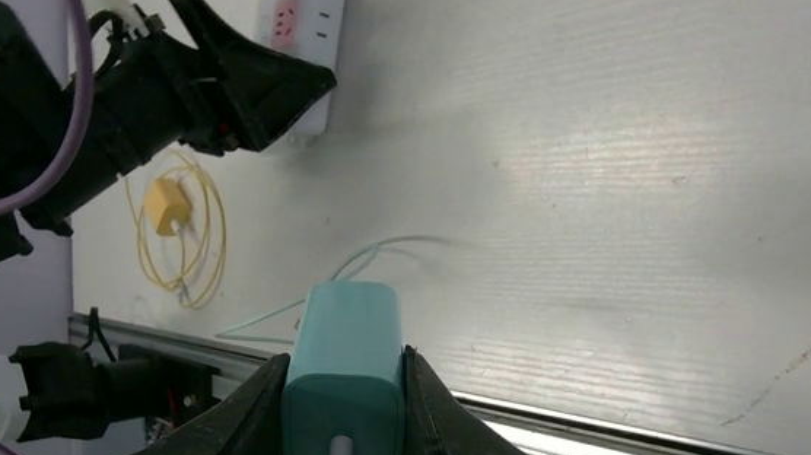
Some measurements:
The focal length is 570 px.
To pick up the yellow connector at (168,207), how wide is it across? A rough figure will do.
Somewhere near 4 cm.
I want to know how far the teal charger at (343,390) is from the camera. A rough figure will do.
The depth is 12 cm.
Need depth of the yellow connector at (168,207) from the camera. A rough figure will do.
The depth is 56 cm.
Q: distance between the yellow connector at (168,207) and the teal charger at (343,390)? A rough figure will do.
Approximately 49 cm.
